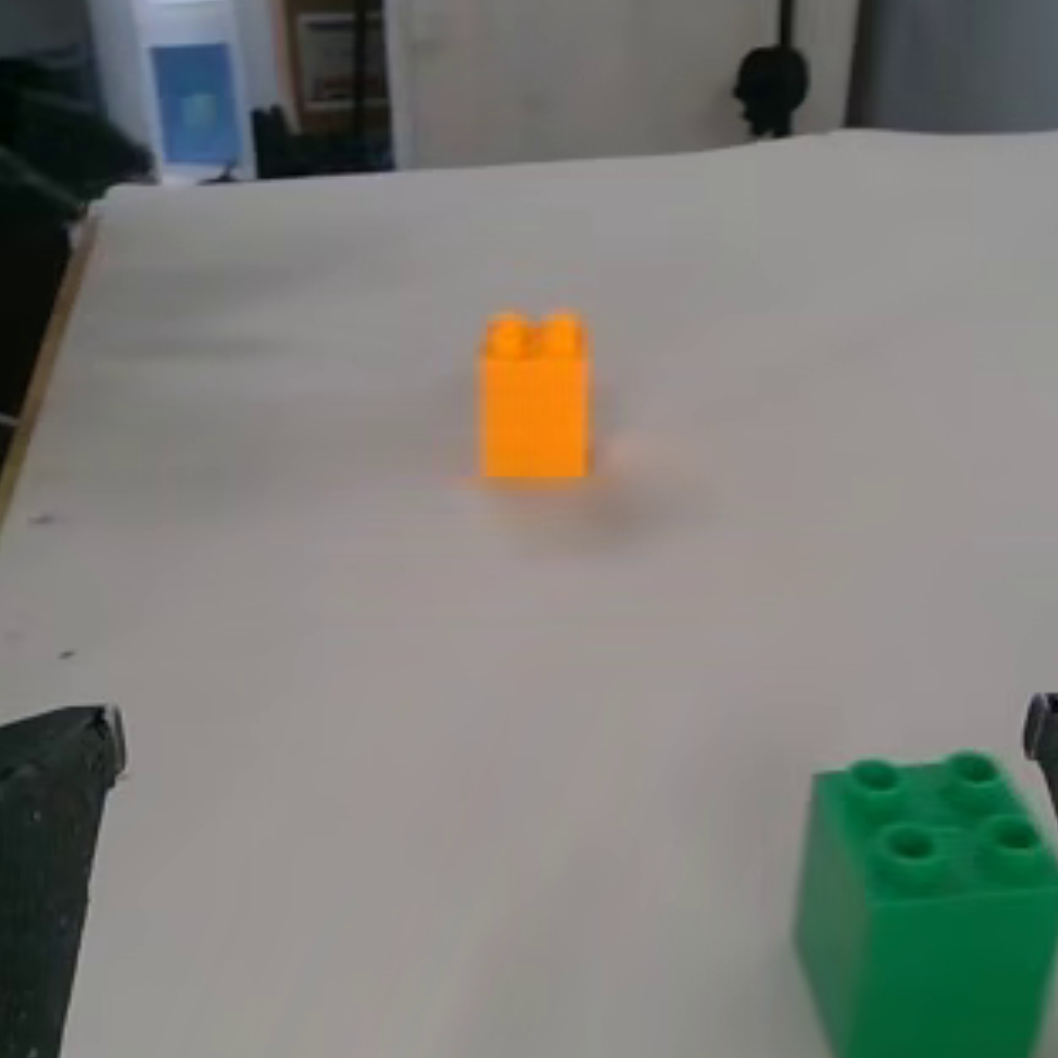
The overall length of the orange cube seen at (535, 393) works out to 1.9 in.
The orange cube seen at (535, 393) is roughly 1.3 in across.
Seen from the camera, of the orange cube seen at (535, 393) and the green cube seen at (931, 914) the further one is the orange cube.
